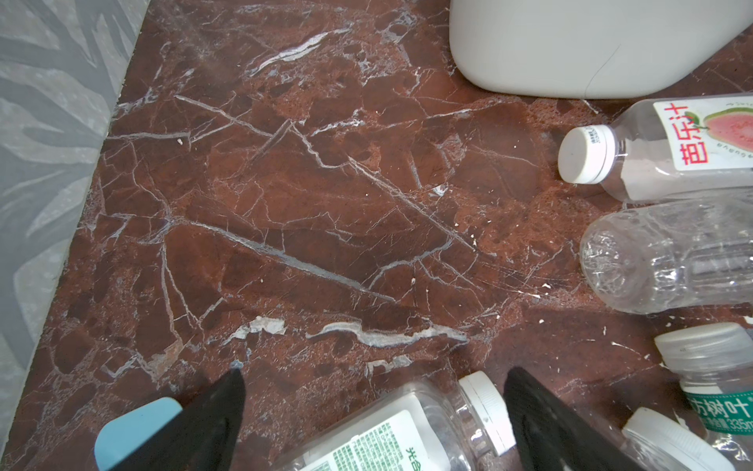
how much further does the gripper need to advance to be level with the white cap at x=487, y=403
Answer in inches.
1.3 inches
Is the white-capped bottle at x=422, y=429 within a radius of 5.5 inches around the gripper fingertips?
yep
Work out how far left or right the white cap at x=487, y=403 is from the claw. Answer in inches.
right: 2.6 inches
